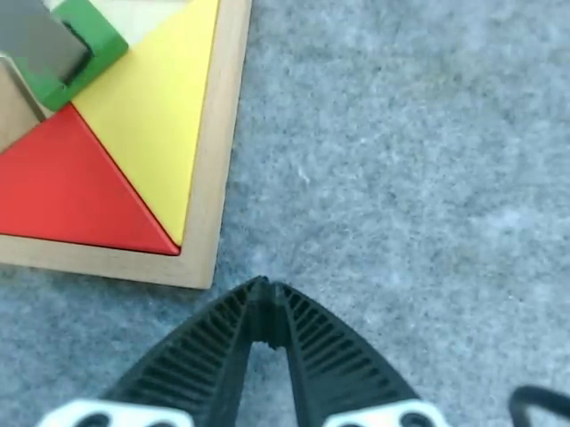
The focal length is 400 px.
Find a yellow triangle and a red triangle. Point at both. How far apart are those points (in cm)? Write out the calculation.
Yellow triangle: at (141, 108), depth ≈ 13.9 cm
Red triangle: at (64, 191), depth ≈ 13.7 cm
Gap in the image plane ≈ 3.8 cm
Depth gap = 13.9 − 13.7 = 0.2 cm
Distance = √(gap in the image plane² + depth gap²) = √(3.8² + 0.2²) = 3.8 cm
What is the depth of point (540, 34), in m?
0.140
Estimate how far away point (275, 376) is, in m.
0.132
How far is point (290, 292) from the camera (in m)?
0.116
